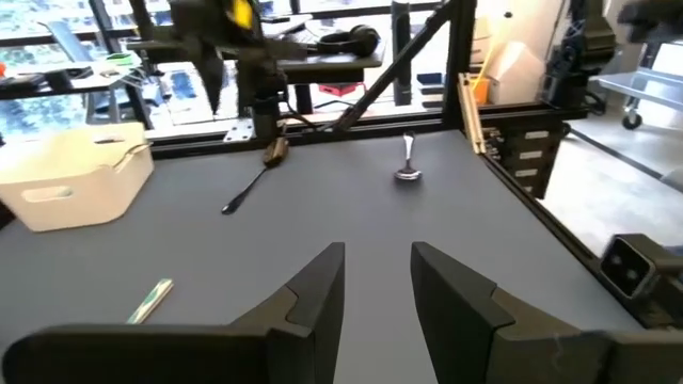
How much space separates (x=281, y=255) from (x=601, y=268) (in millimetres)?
327

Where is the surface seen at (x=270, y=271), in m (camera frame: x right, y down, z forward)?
(-0.081, 0.083, 0.377)

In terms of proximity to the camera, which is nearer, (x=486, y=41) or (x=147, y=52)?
(x=147, y=52)

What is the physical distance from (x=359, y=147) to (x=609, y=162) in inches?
89.59

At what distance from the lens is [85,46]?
2698mm

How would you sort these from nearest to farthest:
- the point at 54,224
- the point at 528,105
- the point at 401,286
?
the point at 401,286 → the point at 54,224 → the point at 528,105

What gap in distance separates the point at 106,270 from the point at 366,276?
0.978ft

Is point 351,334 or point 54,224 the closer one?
point 351,334

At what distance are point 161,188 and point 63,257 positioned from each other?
165 millimetres

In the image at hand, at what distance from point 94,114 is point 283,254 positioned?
9.087 ft

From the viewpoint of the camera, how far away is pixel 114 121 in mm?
2445

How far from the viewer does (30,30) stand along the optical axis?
2563 millimetres

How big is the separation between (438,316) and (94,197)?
0.509 metres

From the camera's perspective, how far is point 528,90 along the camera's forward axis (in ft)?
10.538

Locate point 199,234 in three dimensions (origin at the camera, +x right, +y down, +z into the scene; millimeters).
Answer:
(-187, 50, 441)

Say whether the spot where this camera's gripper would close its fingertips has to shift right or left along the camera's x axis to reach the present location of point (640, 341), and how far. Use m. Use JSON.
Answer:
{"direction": "right", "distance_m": 0.020}

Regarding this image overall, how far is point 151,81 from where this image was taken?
1.982 metres

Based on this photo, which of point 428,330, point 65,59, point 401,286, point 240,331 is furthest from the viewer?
point 65,59

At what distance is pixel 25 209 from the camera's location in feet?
1.440

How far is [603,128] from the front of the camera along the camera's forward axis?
8.641 feet

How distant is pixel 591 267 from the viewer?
0.348 metres

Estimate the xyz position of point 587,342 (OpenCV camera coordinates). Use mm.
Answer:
(27, 17, 39)

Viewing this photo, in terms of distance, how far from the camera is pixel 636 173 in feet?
6.752

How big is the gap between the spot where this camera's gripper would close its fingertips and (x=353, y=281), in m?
0.258

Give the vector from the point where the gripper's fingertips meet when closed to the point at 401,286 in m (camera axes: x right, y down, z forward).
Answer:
(0.047, 0.073, 0.239)

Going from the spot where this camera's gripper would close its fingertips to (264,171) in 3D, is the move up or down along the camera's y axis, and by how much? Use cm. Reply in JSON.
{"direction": "up", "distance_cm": 5.9}

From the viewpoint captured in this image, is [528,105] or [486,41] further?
[486,41]
